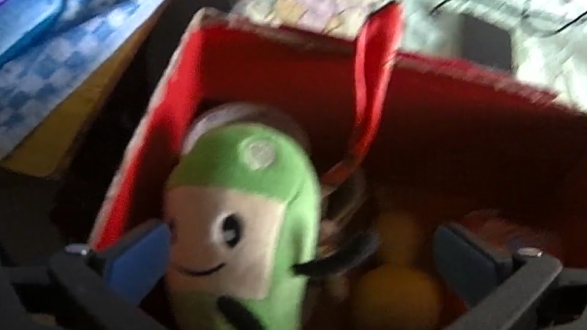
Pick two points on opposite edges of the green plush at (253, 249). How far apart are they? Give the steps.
Actual size ≈ 8.1 cm
Opposite edges: (167, 181), (305, 291)
Size in the image = √((305 - 167)² + (291 - 181)²) = 176 px
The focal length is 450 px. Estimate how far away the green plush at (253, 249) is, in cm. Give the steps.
Distance = focal length · actual size / size in the image = 450 · 8.1 / 176 = 20.7 cm
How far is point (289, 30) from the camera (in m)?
0.26
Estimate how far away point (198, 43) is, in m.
0.26
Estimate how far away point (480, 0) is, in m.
0.58
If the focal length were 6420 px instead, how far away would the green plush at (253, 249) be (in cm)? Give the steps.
Distance = focal length · actual size / size in the image = 6420 · 8.1 / 176 = 295.5 cm
